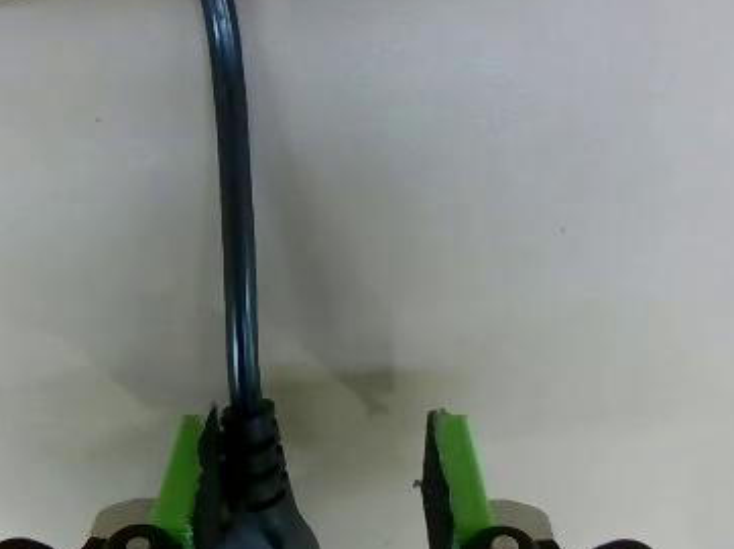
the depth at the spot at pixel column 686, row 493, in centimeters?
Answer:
approximately 19.6 cm
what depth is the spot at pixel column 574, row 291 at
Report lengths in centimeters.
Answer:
approximately 17.2 cm
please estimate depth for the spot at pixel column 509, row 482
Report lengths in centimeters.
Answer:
approximately 18.7 cm
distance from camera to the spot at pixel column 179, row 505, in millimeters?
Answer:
approximately 109 mm
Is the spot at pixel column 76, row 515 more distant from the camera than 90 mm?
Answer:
yes
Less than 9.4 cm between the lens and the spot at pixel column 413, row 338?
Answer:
no
